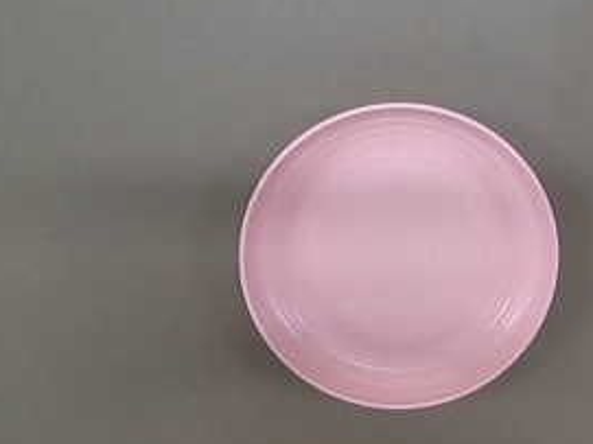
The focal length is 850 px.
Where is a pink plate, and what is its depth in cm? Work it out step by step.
Pixel: (399, 235)
Endpoints: (241, 255), (556, 255)
Span in pixels = 556 - 241 = 315 px
Actual span ≈ 19.8 cm
Depth = focal length · actual span / span in pixels = 850 · 19.8 / 315 = 53.4 cm
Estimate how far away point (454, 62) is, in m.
0.519
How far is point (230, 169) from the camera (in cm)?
53.2
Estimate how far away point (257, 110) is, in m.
0.522
